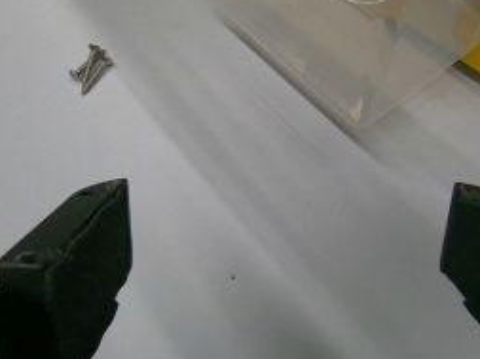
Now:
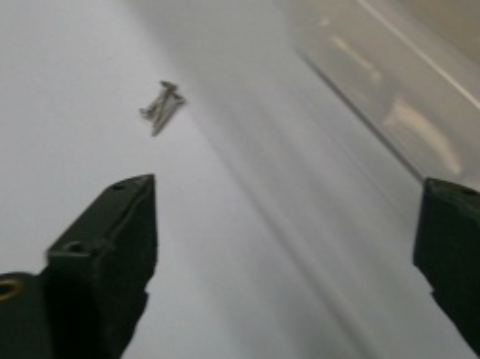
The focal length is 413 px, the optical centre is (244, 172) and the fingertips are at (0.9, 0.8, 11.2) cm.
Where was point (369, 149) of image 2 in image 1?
[298, 108]
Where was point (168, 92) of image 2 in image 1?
[97, 56]
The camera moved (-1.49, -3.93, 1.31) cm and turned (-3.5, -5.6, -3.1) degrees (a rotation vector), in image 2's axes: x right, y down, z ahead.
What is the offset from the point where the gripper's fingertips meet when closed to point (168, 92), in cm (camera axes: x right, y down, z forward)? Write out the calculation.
Match in image 1: (97, 56)
Lens distortion: small
Corrected for the turn = (97, 56) rotated by (3.5, 5.6, 3.1) degrees = (146, 25)
Parallax in y = 25 − 92 = -67 px
Pixels from centre = 25 − 172 = -147 px
Depth = (focal length × move down − pixels from centre × move ahead) ÷ parallax = (413 × (-3.93) − (-147) × 1.31) ÷ (-67) = (-1623.09 − (-192.57)) ÷ (-67) = -1430.52 ÷ (-67) = 21.4 cm
Right of the camera = (x − centre x) × depth ÷ focal length = (168 − 244) × 21.4 ÷ 413 = -3.9 cm
Down from the camera = (y − centre y) × depth ÷ focal length = (92 − 172) × 21.4 ÷ 413 = -4.1 cm
From the fingertips = (right, down, depth) − fingertips = (-3.9, -4.1, 21.4) − (0.9, 0.8, 11.2) = (-4.8, -4.9, 10.2) cm
Between the fingers? no
